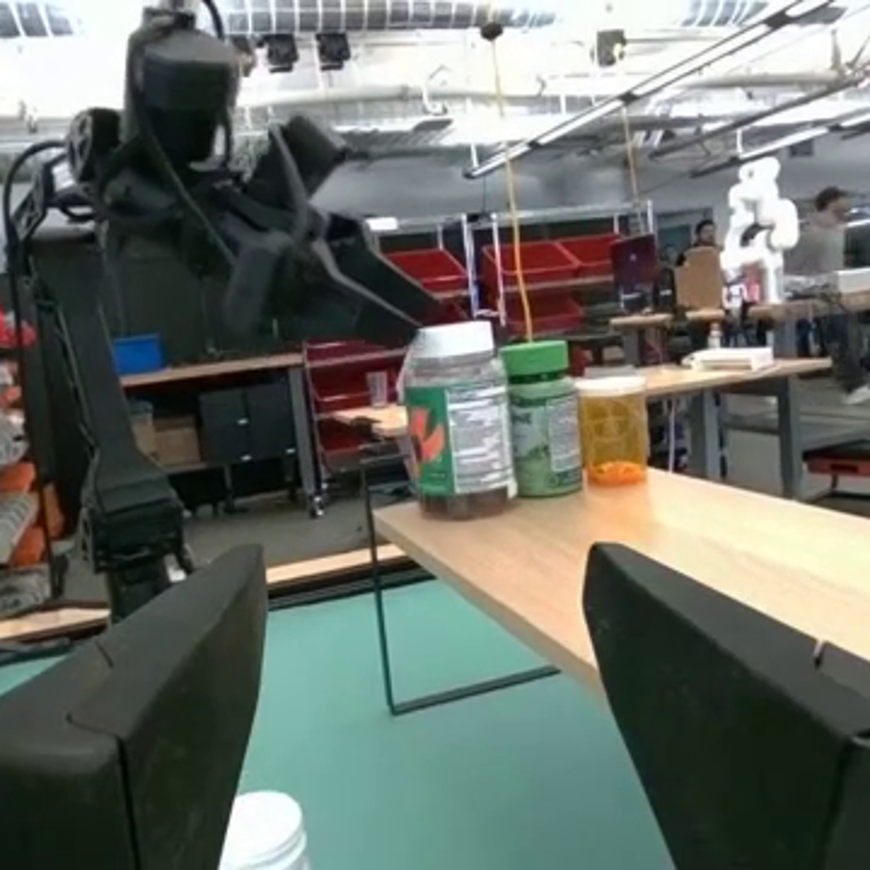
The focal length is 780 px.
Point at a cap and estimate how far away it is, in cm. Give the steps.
Position in the image: (542, 358)
Edges: (504, 362), (569, 354)
Span in the image = sqrt((569 - 504)^2 + (362 - 354)^2) = 65 px
True span: about 4.1 cm
Depth = focal length * true span / span in the image = 780 * 4.1 / 65 = 49.2 cm
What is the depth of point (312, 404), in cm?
403.1
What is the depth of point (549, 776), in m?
0.447
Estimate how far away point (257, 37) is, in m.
4.179
